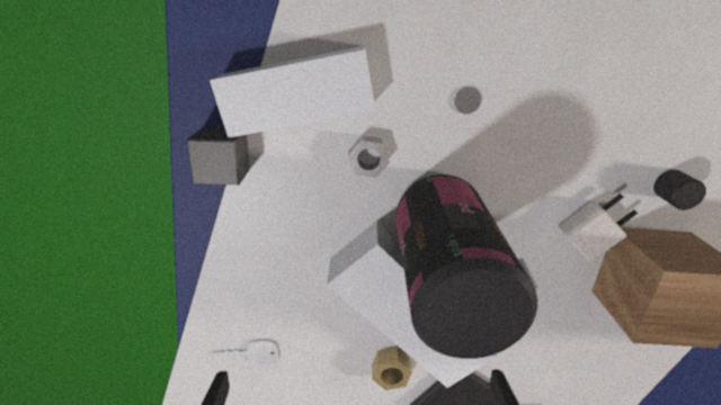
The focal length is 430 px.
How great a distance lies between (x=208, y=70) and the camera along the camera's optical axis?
0.943ft

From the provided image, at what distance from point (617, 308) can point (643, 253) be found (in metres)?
0.051

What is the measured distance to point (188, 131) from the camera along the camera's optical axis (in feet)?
1.002

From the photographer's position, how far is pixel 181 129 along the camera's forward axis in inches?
12.01

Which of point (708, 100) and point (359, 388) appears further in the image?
point (359, 388)

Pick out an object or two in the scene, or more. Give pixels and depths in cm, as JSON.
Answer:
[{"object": "block", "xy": [294, 92], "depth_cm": 26.7}, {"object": "plug", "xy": [595, 228], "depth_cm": 31.4}, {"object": "nut", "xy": [364, 167], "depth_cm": 30.7}, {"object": "can", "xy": [461, 271], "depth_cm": 20.9}, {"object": "cube", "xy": [217, 156], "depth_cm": 28.0}, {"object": "coin", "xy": [468, 100], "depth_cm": 29.2}]

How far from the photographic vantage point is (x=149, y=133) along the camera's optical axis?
1.030m

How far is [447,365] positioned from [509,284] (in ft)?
0.543

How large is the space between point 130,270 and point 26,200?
308mm

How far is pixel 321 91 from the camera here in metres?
0.266

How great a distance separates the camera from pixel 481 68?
285 millimetres

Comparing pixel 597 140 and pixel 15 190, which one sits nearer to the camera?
pixel 597 140

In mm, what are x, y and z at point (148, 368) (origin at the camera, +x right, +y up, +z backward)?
(-673, -526, -1354)

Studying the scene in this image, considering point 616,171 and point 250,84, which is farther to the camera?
point 616,171

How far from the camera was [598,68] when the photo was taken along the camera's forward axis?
0.285 meters

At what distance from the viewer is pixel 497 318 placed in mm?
220

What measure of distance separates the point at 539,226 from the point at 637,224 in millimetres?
76

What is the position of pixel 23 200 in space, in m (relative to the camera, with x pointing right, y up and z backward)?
(-0.875, 0.004, -1.108)
